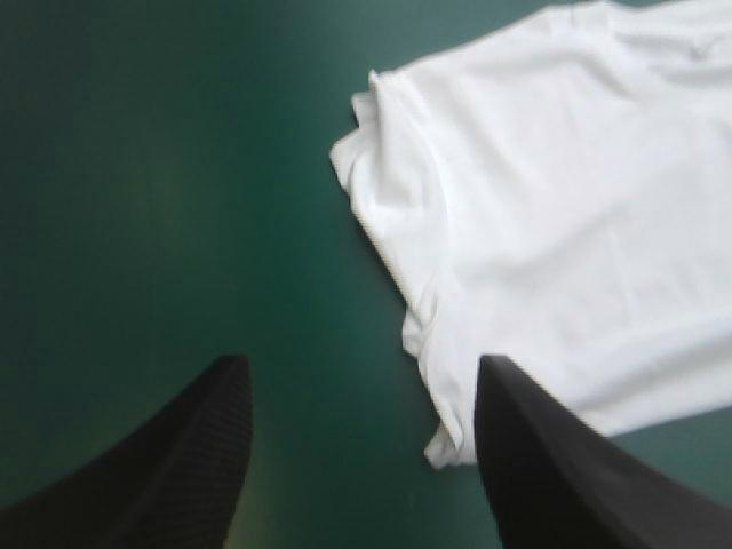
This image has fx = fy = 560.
Euclidean the surface at (262,307)–the surface at (63,367) = 0.150 m
d(the surface at (426,502), the surface at (562,360)) = 0.127 m
farther-by the surface at (122,368) vs the surface at (168,428) = 0.322 m
